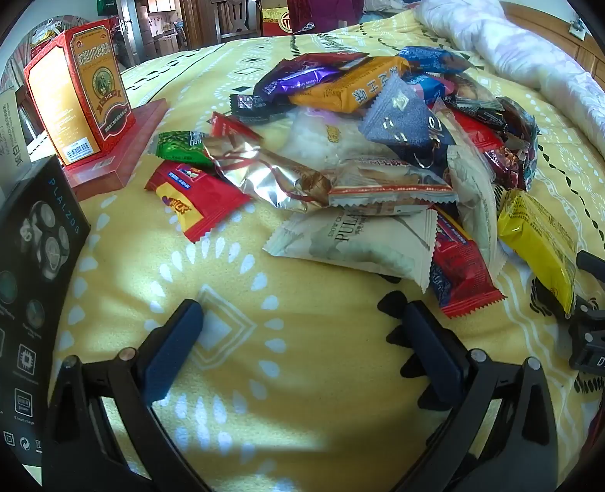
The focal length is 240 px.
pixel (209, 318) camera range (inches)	4
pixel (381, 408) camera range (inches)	3
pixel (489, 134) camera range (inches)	6
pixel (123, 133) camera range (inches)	7
